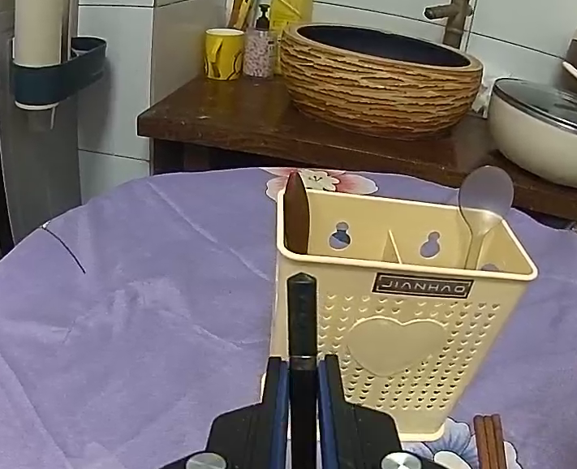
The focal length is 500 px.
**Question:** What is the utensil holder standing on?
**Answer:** It is standing on a table covered with a purple cloth that has a flower pattern.

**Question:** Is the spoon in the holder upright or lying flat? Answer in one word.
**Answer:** Upright

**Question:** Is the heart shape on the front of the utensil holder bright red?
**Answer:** No, the heart is the same cream colour as the holder.

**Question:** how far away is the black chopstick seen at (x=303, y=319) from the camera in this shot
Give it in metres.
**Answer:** The camera sees the black chopstick seen at (x=303, y=319) at a depth of 0.12 m.

